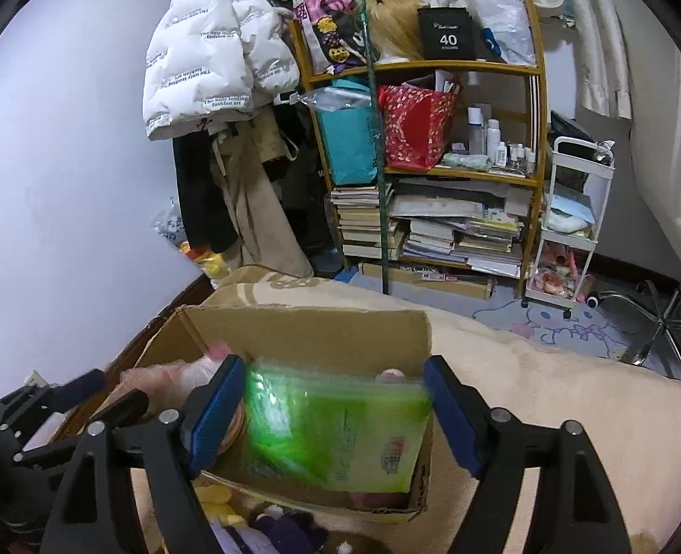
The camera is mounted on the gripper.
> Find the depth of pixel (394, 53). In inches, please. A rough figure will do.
roughly 24 inches
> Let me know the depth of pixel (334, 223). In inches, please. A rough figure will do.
roughly 40 inches
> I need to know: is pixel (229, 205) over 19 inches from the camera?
yes
